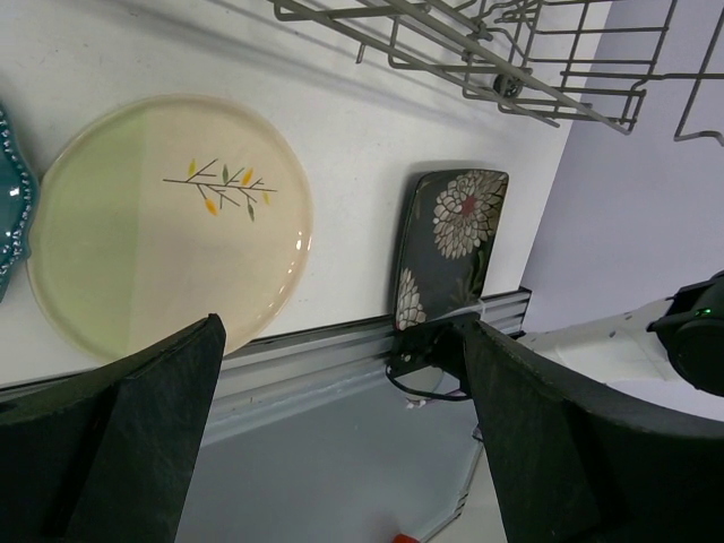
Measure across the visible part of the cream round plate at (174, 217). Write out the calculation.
True size ≈ 20.7 cm
Edge pixels: (31, 236), (311, 215)
Size in pixels = √((311 − 31)² + (236 − 215)²) = 281 px
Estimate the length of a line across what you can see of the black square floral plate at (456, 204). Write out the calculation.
True size ≈ 19.5 cm
Edge pixels: (426, 321), (462, 170)
Size in pixels = √((462 − 426)² + (321 − 170)²) = 155 px
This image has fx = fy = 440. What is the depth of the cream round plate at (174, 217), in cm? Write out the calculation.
Distance from the camera = focal length × true size / size in pixels = 440 × 20.7 / 281 = 32.4 cm
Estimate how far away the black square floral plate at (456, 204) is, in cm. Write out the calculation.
Distance from the camera = focal length × true size / size in pixels = 440 × 19.5 / 155 = 55.4 cm
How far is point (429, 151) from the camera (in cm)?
49.2
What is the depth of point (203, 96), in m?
0.298
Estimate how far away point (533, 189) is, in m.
0.703
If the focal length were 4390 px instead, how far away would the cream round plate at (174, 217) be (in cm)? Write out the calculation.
Distance from the camera = focal length × true size / size in pixels = 4390 × 20.7 / 281 = 323.4 cm
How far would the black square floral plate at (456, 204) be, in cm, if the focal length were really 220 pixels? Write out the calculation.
Distance from the camera = focal length × true size / size in pixels = 220 × 19.5 / 155 = 27.7 cm
